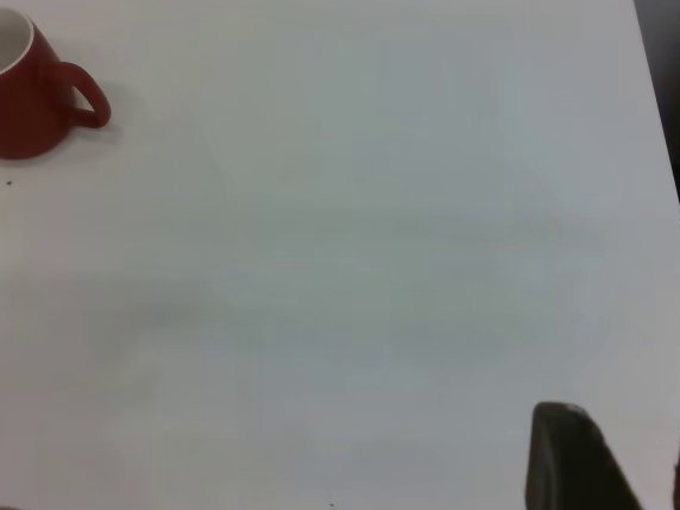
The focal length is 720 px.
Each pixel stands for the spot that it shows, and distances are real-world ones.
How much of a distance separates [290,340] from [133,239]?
14.6 centimetres

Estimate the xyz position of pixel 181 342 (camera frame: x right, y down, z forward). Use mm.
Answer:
(-110, 61, 504)

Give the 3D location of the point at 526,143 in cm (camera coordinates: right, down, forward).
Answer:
(14.9, -8.9, 57.8)

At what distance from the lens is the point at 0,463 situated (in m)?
0.47

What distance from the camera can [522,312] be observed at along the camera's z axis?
19.95 inches

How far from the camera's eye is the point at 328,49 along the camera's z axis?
0.63 metres

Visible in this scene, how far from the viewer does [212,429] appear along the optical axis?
0.47m

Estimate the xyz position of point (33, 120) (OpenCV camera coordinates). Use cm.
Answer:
(-22.8, -10.0, 54.6)

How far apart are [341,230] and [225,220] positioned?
0.09m

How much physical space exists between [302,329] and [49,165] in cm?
25.1

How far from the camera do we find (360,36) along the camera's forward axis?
641 millimetres

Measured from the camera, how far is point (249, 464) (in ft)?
1.51

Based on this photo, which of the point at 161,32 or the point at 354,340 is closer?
the point at 354,340

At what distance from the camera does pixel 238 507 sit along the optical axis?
1.472 feet

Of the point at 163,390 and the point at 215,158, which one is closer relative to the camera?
the point at 163,390

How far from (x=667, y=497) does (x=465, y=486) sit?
122 millimetres

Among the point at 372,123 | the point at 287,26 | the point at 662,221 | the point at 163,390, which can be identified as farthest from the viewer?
the point at 287,26

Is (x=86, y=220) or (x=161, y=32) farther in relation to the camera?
(x=161, y=32)

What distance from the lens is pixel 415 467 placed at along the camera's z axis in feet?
1.50

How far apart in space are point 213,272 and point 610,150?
323mm

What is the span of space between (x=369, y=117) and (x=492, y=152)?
10.5cm

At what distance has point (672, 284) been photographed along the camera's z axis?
0.51 metres

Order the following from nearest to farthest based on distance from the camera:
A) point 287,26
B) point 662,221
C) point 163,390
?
point 163,390 → point 662,221 → point 287,26
